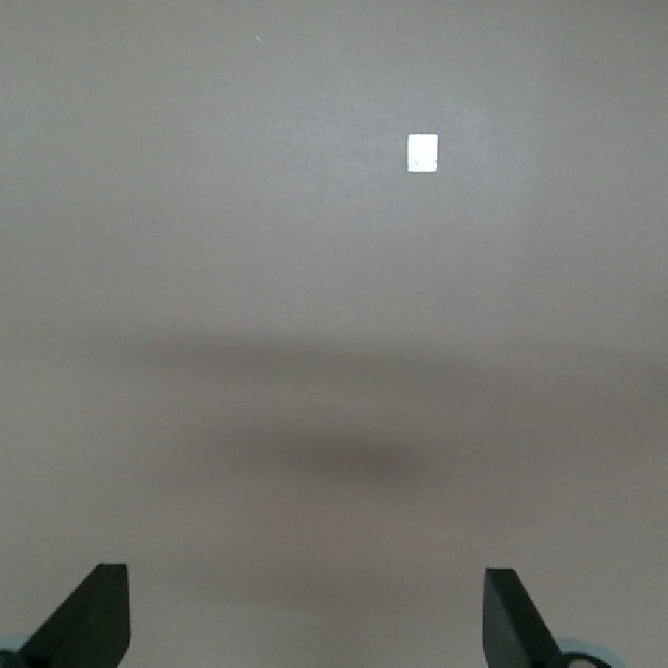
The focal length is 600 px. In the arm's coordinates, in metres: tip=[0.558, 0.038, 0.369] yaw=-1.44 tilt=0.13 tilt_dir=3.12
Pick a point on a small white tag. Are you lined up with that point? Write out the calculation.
Small white tag: pixel (423, 143)
Spot straight below the gripper: (343, 328)
Offset right in the image ≈ 0.070 m
Offset up in the image ≈ 0.155 m
Image right, in the arm's axes = (cos(yaw), sin(yaw)) = (cos(-1.44), sin(-1.44)) = (0.130, -0.991)
Image up, in the arm's axes = (-sin(yaw), cos(yaw)) = (0.991, 0.130)
Move = offset right · image right + offset up · image up = 0.070 · (0.130, -0.991) + 0.155 · (0.991, 0.130) = (0.163, -0.049) m
Goal = tip + move = (0.558, 0.038) + (0.163, -0.049) = (0.721, -0.011) m
Length of the move = √(0.163² + (-0.049)²) = 0.170 m
Lined up (within 0.02 m)? 0.170 ≥ 0.02, so no
